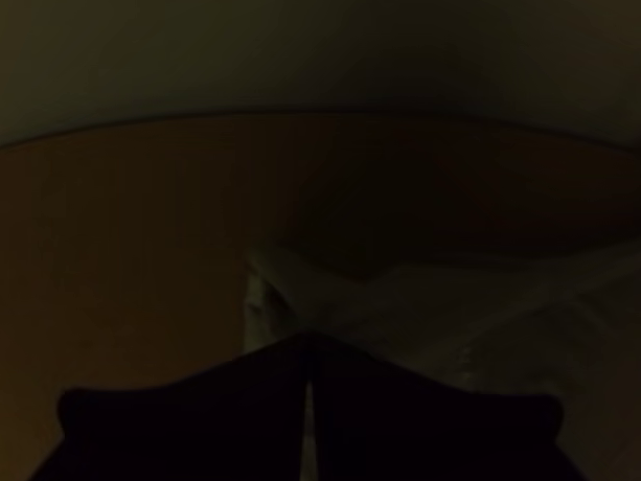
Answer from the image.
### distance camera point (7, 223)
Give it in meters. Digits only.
0.230

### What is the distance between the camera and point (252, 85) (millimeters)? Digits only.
310

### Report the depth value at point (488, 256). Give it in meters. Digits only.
0.293

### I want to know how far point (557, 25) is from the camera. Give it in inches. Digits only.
10.9

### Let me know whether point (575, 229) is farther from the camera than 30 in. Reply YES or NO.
NO.

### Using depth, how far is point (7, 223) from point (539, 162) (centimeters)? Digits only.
57.9

